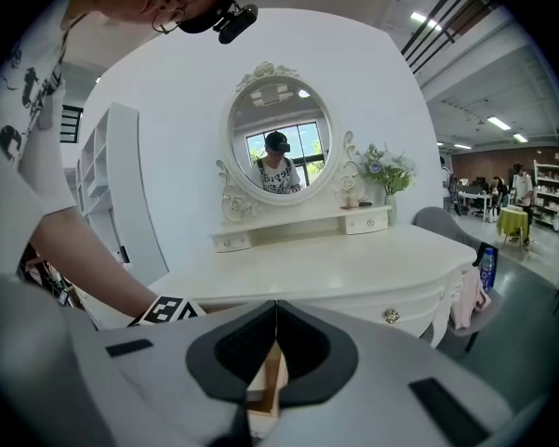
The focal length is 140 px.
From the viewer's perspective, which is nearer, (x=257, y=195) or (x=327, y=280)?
(x=327, y=280)

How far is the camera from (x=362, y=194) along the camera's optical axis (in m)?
0.55

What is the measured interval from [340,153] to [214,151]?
58.1 centimetres

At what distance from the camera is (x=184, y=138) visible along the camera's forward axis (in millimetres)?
619

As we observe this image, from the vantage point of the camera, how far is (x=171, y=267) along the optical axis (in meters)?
0.83

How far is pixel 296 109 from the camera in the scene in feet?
1.77

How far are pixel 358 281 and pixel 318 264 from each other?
0.12 m

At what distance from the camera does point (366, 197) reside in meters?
0.55

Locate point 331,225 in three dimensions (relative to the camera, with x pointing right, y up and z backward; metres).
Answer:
(0.230, -0.007, -0.602)

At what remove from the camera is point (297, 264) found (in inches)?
14.66

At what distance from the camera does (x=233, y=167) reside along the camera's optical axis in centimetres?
59.4

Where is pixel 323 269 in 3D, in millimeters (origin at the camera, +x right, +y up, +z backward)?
(107, -110, -323)

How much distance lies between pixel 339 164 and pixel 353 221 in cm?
25.0

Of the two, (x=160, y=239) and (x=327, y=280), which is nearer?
(x=327, y=280)

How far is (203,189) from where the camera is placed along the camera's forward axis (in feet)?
2.17

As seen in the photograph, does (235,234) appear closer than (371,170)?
No

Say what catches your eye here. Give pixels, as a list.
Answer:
- oval mirror [281,144]
- bottle [485,264]

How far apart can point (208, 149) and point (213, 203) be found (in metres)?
0.27
